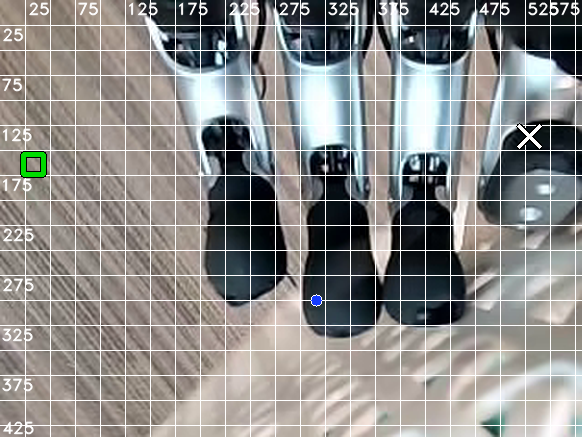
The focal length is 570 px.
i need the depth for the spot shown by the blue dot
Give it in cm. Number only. 11.8
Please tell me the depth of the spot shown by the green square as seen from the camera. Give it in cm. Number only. 84.7
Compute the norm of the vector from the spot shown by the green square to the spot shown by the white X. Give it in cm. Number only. 82.9
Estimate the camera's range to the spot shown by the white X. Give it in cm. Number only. 10.9
